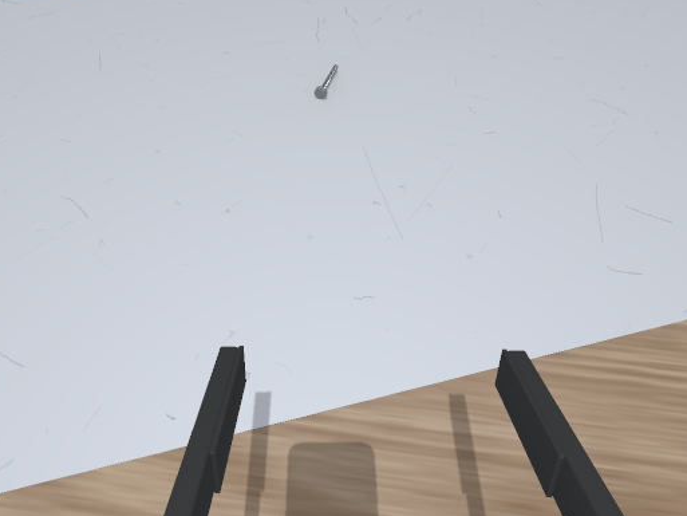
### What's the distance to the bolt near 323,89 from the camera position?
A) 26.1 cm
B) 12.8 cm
A) 26.1 cm

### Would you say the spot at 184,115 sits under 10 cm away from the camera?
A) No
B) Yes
A) No

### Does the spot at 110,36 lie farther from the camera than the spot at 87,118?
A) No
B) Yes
B) Yes

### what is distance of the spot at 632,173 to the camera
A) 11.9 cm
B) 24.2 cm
B) 24.2 cm

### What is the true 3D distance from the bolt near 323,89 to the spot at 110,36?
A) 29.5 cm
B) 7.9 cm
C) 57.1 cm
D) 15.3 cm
D) 15.3 cm

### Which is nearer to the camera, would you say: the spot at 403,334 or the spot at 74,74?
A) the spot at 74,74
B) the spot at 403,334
B) the spot at 403,334

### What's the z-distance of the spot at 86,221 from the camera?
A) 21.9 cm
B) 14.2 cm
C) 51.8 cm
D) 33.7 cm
A) 21.9 cm

